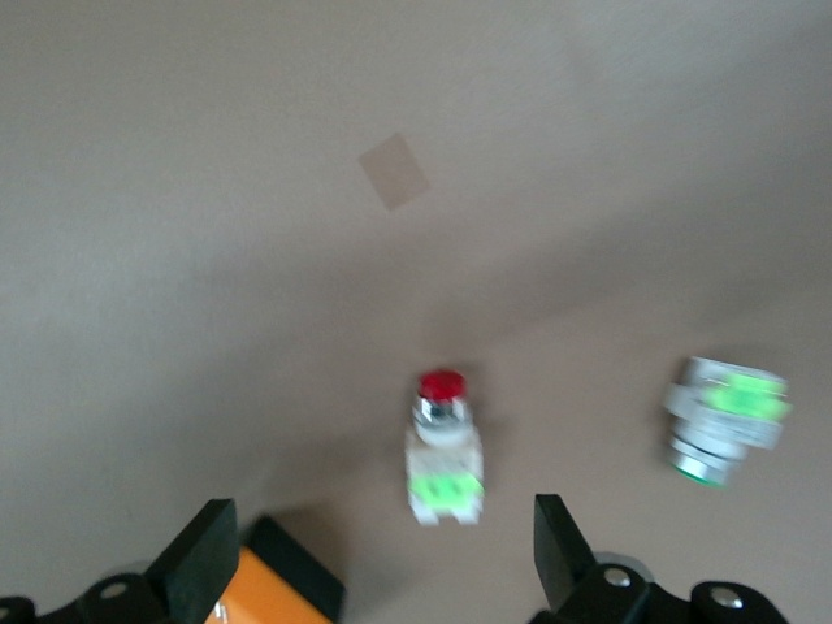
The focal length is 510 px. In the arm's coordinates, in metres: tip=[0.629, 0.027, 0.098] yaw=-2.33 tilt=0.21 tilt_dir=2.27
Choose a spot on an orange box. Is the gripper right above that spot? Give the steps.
Orange box: at (261, 592)
Where the gripper would land: (405, 375)
Offset right in the picture: about -0.073 m
Offset up in the picture: about -0.100 m
Picture right, in the arm's axes = (cos(yaw), sin(yaw)) = (cos(-2.33), sin(-2.33)) = (-0.688, -0.725)
Picture up, in the arm's axes = (-sin(yaw), cos(yaw)) = (0.725, -0.688)
Move = offset right * picture right + offset up * picture up = -0.073 * (-0.688, -0.725) + (-0.100) * (0.725, -0.688) = (-0.022, 0.122) m
New position = tip + move = (0.629, 0.027) + (-0.022, 0.122) = (0.607, 0.149) m
Length of the move = sqrt((-0.022)^2 + 0.122^2) = 0.124 m
Lined up (within 0.02 m)? 0.124 >= 0.02, so no
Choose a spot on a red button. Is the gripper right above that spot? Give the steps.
Red button: at (445, 449)
Where the gripper would land: (405, 375)
Offset right in the picture: about 0.021 m
Offset up in the picture: about -0.031 m
Picture right, in the arm's axes = (cos(yaw), sin(yaw)) = (cos(-2.33), sin(-2.33)) = (-0.688, -0.725)
Picture up, in the arm's axes = (-sin(yaw), cos(yaw)) = (0.725, -0.688)
Move = offset right * picture right + offset up * picture up = 0.021 * (-0.688, -0.725) + (-0.031) * (0.725, -0.688) = (-0.037, 0.006) m
New position = tip + move = (0.629, 0.027) + (-0.037, 0.006) = (0.592, 0.033) m
Length of the move = sqrt((-0.037)^2 + 0.006^2) = 0.037 m
Lined up (within 0.02 m)? 0.037 >= 0.02, so no
